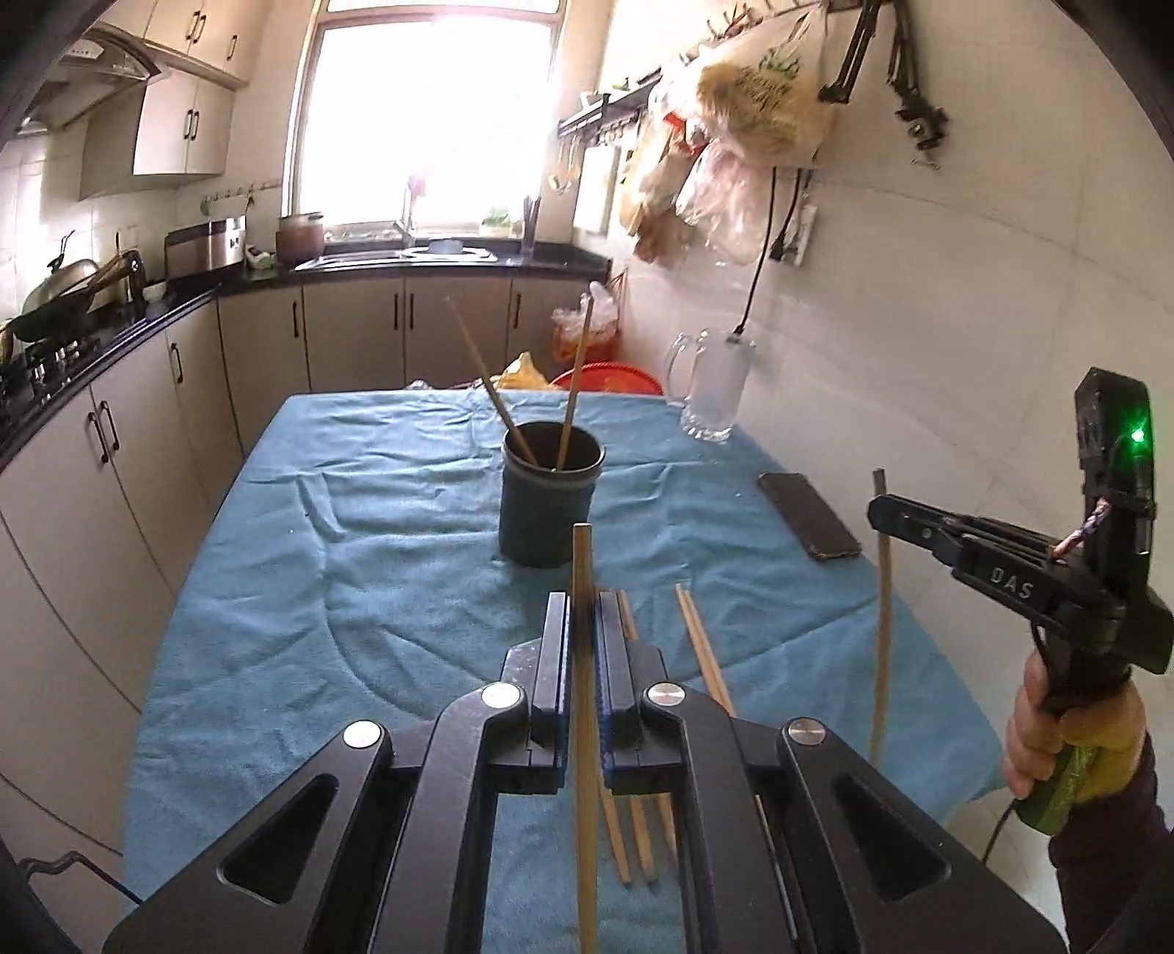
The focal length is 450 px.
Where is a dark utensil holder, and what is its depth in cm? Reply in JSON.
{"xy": [550, 500], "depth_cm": 34.0}
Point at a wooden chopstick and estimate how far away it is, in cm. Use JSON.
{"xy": [582, 572], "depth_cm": 13.4}
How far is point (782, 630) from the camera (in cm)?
35.8
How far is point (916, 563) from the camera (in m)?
0.497
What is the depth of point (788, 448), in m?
0.747
